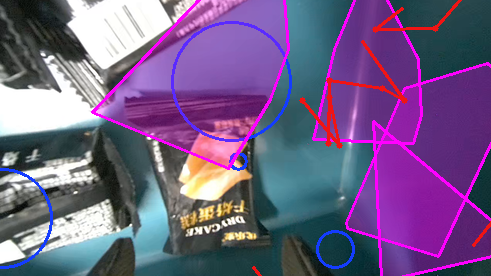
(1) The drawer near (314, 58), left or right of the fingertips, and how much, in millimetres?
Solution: 43 right
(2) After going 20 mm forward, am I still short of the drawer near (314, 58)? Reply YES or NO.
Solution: YES.
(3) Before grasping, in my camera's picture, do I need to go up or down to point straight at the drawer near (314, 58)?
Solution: up
